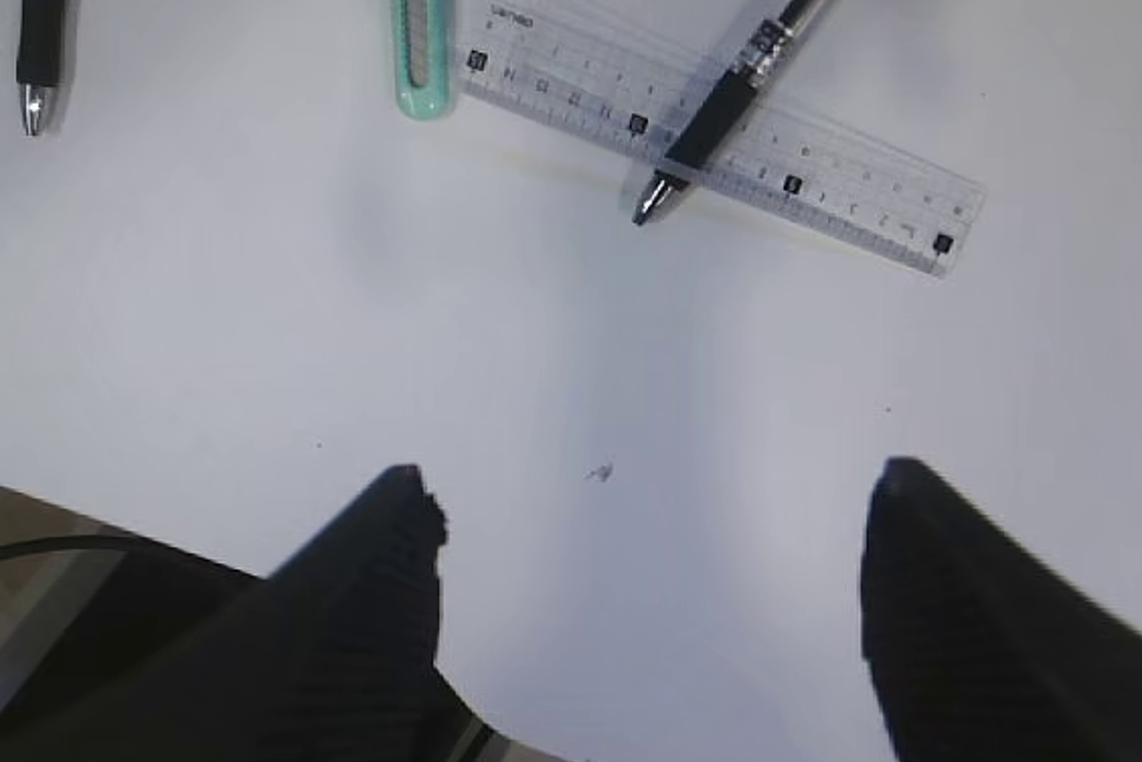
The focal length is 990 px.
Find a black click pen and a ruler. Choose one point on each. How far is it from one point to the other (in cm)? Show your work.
Black click pen: pixel (721, 106), depth ≈ 29.5 cm
Ruler: pixel (569, 67), depth ≈ 29.0 cm
Offset across the image ≈ 4.6 cm
Depth offset = 29.5 − 29.0 = 0.5 cm
Distance = √(offset across the image² + depth offset²) = √(4.6² + 0.5²) = 4.6 cm
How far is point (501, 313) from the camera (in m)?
0.318
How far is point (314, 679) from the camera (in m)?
0.080
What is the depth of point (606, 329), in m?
0.315
